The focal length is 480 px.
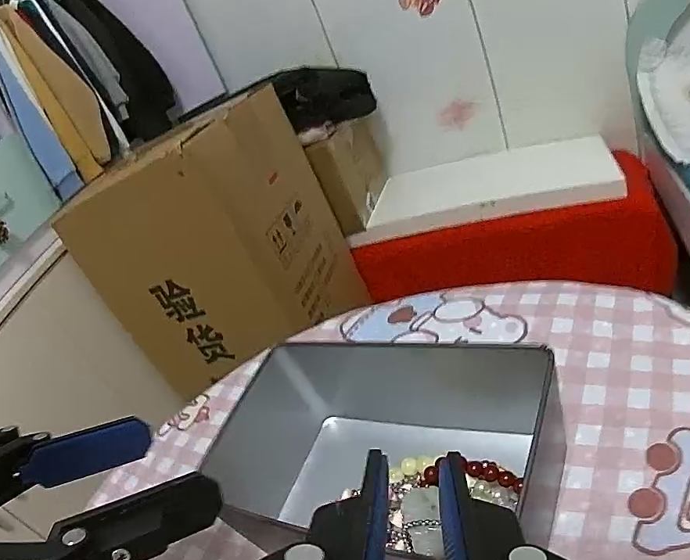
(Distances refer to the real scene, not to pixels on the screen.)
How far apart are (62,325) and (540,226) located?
41.53 inches

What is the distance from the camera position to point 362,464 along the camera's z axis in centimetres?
24.6

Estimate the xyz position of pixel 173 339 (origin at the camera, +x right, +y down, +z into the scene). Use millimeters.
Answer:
(-376, 118, 1005)

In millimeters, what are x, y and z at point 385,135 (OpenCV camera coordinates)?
(107, -418, 1353)

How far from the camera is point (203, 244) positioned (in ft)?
2.655

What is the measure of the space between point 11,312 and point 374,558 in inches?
39.40

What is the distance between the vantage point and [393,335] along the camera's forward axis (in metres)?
0.317

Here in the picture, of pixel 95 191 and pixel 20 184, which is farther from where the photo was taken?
pixel 20 184

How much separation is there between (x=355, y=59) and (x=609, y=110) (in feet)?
2.298

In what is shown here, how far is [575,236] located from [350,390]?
91.3 centimetres

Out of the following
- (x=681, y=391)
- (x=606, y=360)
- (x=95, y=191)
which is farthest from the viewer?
(x=95, y=191)

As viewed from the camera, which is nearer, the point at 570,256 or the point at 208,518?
the point at 208,518

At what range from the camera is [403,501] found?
19.9 cm

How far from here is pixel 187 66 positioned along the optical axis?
4.177ft

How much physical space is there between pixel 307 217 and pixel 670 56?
3.227ft

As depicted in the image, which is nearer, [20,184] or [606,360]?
[606,360]

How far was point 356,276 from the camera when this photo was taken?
1156 millimetres

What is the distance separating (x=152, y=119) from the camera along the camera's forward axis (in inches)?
48.90

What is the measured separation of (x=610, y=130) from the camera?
1149mm

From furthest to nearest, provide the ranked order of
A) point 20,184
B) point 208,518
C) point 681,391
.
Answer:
point 20,184 → point 681,391 → point 208,518

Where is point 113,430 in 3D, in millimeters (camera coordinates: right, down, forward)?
(-96, 57, 174)

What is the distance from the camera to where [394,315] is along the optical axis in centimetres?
33.4

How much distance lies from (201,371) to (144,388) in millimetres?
168
